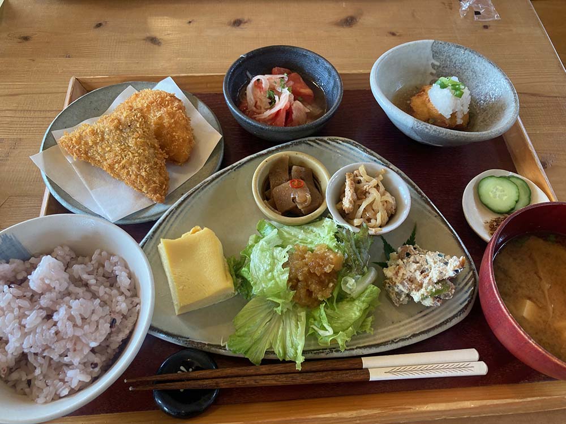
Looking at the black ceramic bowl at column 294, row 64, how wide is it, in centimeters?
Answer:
10.1cm
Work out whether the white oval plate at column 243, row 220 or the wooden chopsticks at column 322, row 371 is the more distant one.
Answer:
the white oval plate
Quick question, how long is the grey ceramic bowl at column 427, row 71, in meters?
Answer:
0.130m
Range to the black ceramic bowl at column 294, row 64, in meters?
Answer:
0.465m
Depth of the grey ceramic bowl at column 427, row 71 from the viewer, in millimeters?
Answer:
465mm
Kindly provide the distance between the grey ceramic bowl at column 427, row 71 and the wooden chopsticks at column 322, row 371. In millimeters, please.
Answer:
281mm
